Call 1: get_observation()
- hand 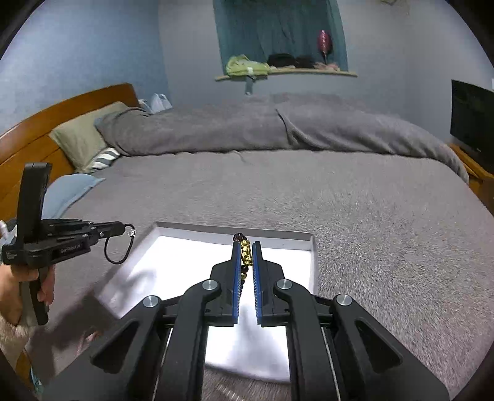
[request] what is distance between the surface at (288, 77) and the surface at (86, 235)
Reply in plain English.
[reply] distance from the surface at (288, 77) to the surface at (86, 235) is roughly 223.8 centimeters
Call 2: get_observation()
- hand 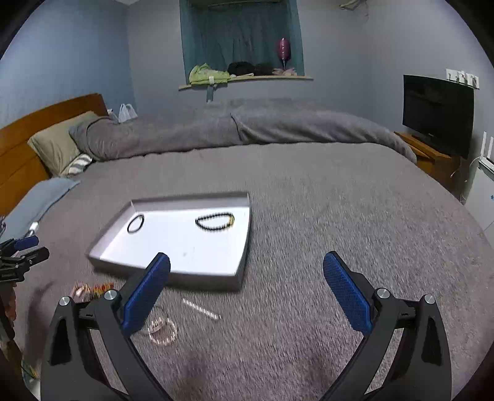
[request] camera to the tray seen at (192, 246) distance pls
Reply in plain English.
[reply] The depth at the tray seen at (192, 246) is 29.9 centimeters.
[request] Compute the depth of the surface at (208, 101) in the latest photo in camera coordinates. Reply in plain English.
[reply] The surface at (208, 101) in the latest photo is at a depth of 204.4 centimeters.
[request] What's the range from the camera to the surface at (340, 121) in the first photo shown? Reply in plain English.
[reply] The camera is separated from the surface at (340, 121) in the first photo shown by 55.4 centimeters.
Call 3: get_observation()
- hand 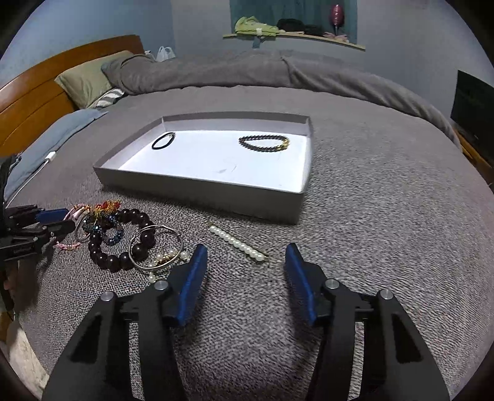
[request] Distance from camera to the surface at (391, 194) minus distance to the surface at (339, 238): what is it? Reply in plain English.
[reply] Depth-wise, the surface at (391, 194) exceeds the surface at (339, 238) by 3.2 centimeters.
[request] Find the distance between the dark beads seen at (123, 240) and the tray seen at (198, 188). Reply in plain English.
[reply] Measured in 3D, the distance from the dark beads seen at (123, 240) to the tray seen at (198, 188) is 9.6 centimeters.
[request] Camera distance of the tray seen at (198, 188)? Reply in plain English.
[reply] The distance from the camera to the tray seen at (198, 188) comes out to 16.8 centimeters.
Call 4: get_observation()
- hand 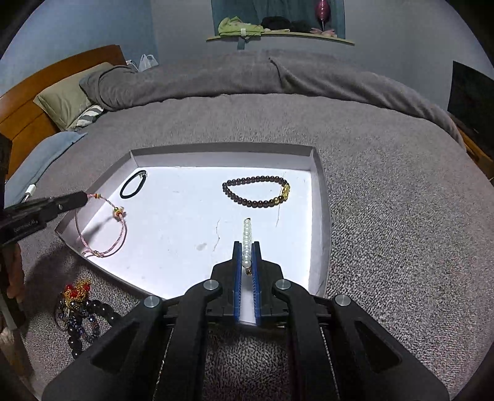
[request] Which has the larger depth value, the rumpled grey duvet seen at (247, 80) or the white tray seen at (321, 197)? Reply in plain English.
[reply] Between the rumpled grey duvet seen at (247, 80) and the white tray seen at (321, 197), the greater distance from the camera belongs to the rumpled grey duvet.
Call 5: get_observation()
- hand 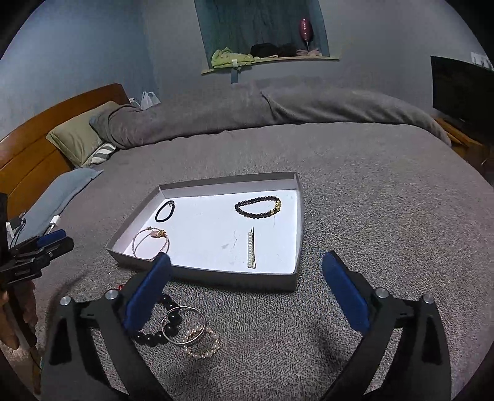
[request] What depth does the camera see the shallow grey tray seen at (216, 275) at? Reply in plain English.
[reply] The z-distance from the camera to the shallow grey tray seen at (216, 275) is 18.7 centimeters.
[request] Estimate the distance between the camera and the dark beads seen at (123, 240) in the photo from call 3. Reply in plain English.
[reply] The distance from the camera to the dark beads seen at (123, 240) in the photo from call 3 is 16.2 centimeters.
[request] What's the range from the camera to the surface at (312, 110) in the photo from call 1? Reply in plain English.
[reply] By my estimate, the surface at (312, 110) in the photo from call 1 is 63.8 centimeters from the camera.
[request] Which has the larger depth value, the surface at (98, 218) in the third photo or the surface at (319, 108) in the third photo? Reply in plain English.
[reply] Of the surface at (98, 218) in the third photo and the surface at (319, 108) in the third photo, the one farther from the camera is the surface at (319, 108) in the third photo.
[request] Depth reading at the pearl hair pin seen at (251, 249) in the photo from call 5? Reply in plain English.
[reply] Along the camera's viewing axis, the pearl hair pin seen at (251, 249) in the photo from call 5 is 24.0 centimeters out.
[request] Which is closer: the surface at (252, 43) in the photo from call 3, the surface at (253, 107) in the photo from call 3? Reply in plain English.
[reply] Checking the surface at (252, 43) in the photo from call 3 against the surface at (253, 107) in the photo from call 3, the one with less depth is the surface at (253, 107) in the photo from call 3.
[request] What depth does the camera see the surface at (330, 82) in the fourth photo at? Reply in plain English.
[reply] The surface at (330, 82) in the fourth photo is at a depth of 47.2 centimeters.
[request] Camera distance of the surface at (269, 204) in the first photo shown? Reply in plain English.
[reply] The z-distance from the camera to the surface at (269, 204) in the first photo shown is 38.7 centimeters.
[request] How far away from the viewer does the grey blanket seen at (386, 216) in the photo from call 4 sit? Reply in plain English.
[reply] The depth at the grey blanket seen at (386, 216) in the photo from call 4 is 16.3 centimeters.
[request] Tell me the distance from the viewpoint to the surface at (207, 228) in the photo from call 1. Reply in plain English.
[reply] The distance from the camera to the surface at (207, 228) in the photo from call 1 comes out to 30.5 centimeters.
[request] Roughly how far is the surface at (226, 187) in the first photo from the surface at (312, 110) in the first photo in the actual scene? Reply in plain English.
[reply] A string stretched from the surface at (226, 187) in the first photo to the surface at (312, 110) in the first photo would measure 46.4 centimeters.
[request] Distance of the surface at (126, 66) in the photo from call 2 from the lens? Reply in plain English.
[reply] The estimated depth of the surface at (126, 66) in the photo from call 2 from the camera is 160.5 centimeters.
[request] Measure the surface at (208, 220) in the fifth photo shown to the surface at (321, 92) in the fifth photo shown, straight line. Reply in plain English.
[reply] In the real scene, the surface at (208, 220) in the fifth photo shown and the surface at (321, 92) in the fifth photo shown are separated by 66.1 centimeters, point to point.
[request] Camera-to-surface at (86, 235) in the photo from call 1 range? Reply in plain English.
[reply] In camera coordinates, the surface at (86, 235) in the photo from call 1 has a depth of 14.9 centimeters.
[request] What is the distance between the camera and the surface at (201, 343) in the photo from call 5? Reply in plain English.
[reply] The camera is separated from the surface at (201, 343) in the photo from call 5 by 14.9 centimeters.
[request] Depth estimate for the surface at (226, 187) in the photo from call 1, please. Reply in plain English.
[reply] The range from the camera to the surface at (226, 187) in the photo from call 1 is 47.5 centimeters.
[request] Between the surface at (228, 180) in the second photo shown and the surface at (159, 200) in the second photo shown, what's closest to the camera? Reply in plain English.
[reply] Of the surface at (228, 180) in the second photo shown and the surface at (159, 200) in the second photo shown, the one in front from the camera's view is the surface at (159, 200) in the second photo shown.
